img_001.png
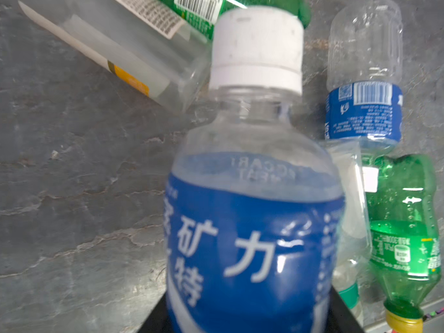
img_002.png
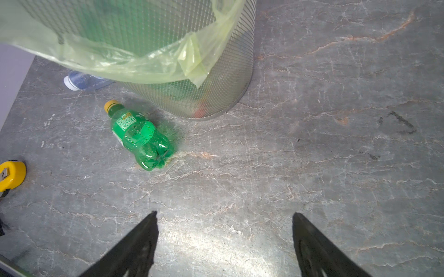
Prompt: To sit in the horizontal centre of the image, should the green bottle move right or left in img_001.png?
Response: Left

